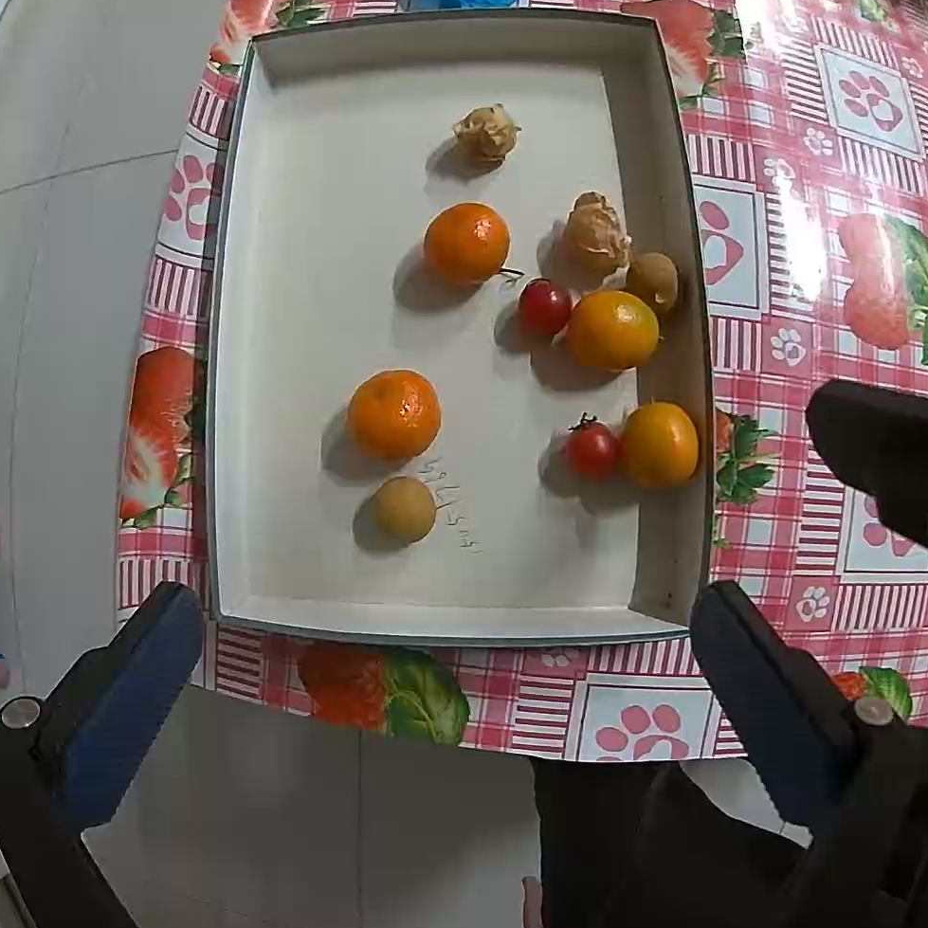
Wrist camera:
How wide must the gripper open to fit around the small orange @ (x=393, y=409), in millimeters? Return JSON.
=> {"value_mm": 36}
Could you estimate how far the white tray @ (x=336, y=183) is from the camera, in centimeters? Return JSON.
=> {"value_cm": 26.5}
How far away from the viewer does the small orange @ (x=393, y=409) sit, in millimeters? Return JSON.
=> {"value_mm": 224}
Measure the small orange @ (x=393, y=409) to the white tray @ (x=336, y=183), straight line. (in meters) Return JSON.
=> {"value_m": 0.123}
